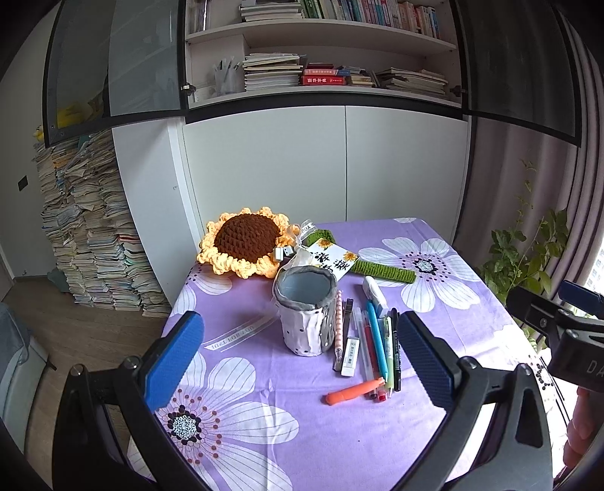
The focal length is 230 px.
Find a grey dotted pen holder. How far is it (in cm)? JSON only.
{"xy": [305, 312], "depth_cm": 22.8}
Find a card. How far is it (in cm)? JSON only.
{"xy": [332, 260], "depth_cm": 40.5}
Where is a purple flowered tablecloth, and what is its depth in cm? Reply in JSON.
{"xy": [264, 434], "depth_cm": 18.4}
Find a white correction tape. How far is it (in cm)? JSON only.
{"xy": [374, 292], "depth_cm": 33.6}
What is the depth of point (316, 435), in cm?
18.3
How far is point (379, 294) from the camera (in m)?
0.331
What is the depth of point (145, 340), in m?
0.833
